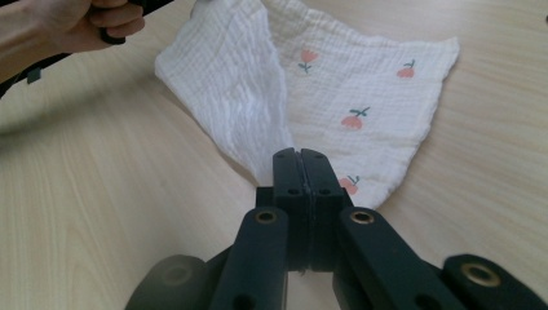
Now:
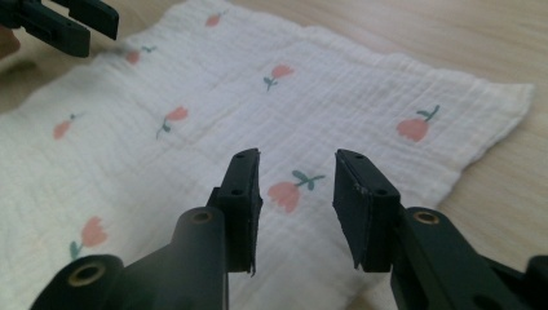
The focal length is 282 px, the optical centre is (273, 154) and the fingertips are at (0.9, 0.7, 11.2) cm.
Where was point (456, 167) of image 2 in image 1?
[412, 143]
